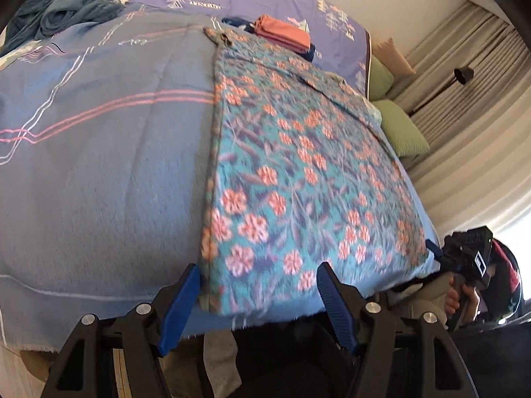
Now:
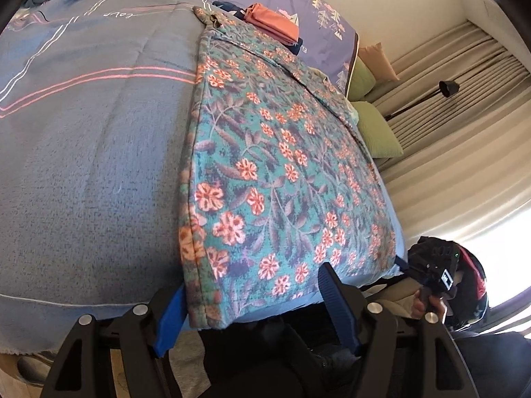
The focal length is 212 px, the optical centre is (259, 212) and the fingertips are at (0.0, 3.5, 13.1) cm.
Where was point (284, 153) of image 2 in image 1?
[303, 159]
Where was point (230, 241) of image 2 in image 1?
[255, 239]
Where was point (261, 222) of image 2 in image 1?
[283, 222]
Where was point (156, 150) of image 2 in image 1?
[185, 164]
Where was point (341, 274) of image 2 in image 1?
[369, 271]
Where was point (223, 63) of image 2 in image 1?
[239, 80]
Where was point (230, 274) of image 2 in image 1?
[256, 269]
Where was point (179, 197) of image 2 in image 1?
[205, 203]
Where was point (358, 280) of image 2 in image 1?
[388, 277]
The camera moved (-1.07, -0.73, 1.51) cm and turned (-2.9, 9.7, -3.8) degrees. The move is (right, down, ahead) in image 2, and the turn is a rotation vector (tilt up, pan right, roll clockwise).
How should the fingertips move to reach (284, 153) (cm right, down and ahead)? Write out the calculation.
In image 1: (303, 159)
Lens distortion: small
With the camera's turn undone = (303, 159) rotated by (2.9, -9.7, 3.8) degrees = (271, 151)
Disparity in x = 271 - 284 = -13 px
Pixels from centre = 271 - 259 = 12 px
Depth = (focal length * move right - pixels from centre * move ahead) / disparity = (212 * (-1.07) - 12 * 1.51) / (-13) = (-226.84 - 18.12) / (-13) = -244.96 / (-13) = 18.8 cm
Right of the camera: about 2.2 cm
Down from the camera: about -5.4 cm
From the fingertips = (right, down, depth) - fingertips = (2.2, -5.4, 18.8) - (0.0, 3.5, 13.1) = (2.2, -8.9, 5.7) cm
If I closed now, would that point be between the fingertips? no
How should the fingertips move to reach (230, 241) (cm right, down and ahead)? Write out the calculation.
In image 1: (255, 239)
Lens distortion: small
With the camera's turn undone = (255, 239) rotated by (2.9, -9.7, 3.8) degrees = (217, 227)
Disparity in y = 227 - 241 = -14 px
Pixels from centre = 227 - 212 = 15 px
Depth = (focal length * move down - pixels from centre * move ahead) / disparity = (212 * (-0.73) - 15 * 1.51) / (-14) = (-154.76 - 22.65) / (-14) = -177.41 / (-14) = 12.7 cm
Right of the camera = (x - centre x) * depth / focal length = (230 - 259) * 12.7 / 212 = -1.7 cm
Down from the camera = (y - centre y) * depth / focal length = (241 - 212) * 12.7 / 212 = 1.7 cm
From the fingertips = (right, down, depth) - fingertips = (-1.7, 1.7, 12.7) - (0.0, 3.5, 13.1) = (-1.7, -1.8, -0.4) cm
If I closed now, would that point be between the fingertips? maybe
